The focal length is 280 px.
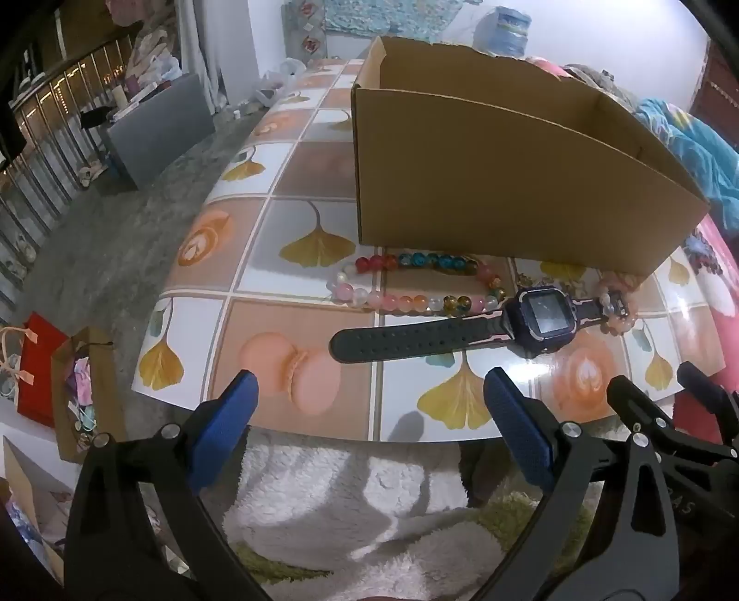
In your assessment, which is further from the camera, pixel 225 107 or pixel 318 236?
pixel 225 107

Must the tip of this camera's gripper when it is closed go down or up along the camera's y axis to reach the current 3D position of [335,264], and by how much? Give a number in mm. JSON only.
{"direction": "up", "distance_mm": 56}

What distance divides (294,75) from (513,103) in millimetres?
1756

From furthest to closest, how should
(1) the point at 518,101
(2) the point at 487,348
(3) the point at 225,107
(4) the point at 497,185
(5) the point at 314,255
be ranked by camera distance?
(3) the point at 225,107 → (1) the point at 518,101 → (5) the point at 314,255 → (2) the point at 487,348 → (4) the point at 497,185

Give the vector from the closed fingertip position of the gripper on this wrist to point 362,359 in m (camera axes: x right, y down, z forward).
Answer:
(-0.005, 0.001, 0.027)

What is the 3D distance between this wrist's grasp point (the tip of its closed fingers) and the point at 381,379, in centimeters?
2.6

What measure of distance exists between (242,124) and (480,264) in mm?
1617

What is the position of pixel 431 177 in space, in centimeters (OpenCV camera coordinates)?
(3.2, -6.4, 14.3)

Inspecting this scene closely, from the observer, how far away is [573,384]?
0.147 metres

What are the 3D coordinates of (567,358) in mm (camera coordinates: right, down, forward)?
(133, 43, 156)

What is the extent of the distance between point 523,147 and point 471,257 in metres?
0.095

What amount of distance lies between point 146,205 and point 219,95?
962 millimetres

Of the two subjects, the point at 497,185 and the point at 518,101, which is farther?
the point at 518,101

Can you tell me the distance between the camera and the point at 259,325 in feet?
0.543

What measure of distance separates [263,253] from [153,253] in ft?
3.130

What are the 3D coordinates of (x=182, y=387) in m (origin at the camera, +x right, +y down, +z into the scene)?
(-0.118, 0.058, 0.142)

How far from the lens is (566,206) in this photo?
0.143 metres

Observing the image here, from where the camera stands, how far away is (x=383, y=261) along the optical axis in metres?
0.187

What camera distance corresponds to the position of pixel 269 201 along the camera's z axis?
8.76 inches

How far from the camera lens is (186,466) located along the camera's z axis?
5.3 centimetres

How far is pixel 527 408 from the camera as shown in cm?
7.4

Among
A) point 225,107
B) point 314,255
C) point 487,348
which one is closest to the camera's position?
point 487,348

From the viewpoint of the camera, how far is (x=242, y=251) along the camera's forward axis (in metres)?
0.193

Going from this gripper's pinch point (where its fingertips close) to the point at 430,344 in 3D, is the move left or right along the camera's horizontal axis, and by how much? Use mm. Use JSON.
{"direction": "right", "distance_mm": 35}

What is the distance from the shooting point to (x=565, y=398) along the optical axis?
0.143 meters

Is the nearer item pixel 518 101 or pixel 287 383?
pixel 287 383

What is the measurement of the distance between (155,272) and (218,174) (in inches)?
20.24
